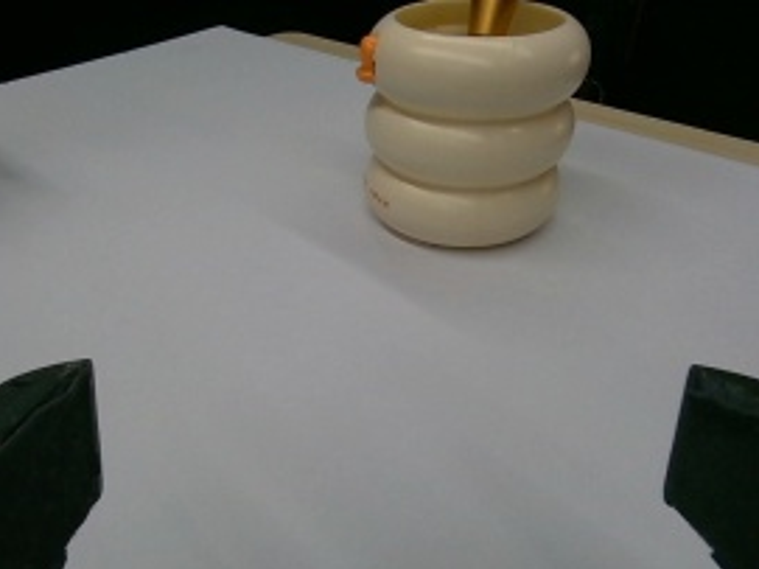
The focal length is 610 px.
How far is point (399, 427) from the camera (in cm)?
22.0
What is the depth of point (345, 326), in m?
0.266
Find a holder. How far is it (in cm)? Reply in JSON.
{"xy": [474, 121], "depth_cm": 26.5}
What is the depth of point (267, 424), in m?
0.224
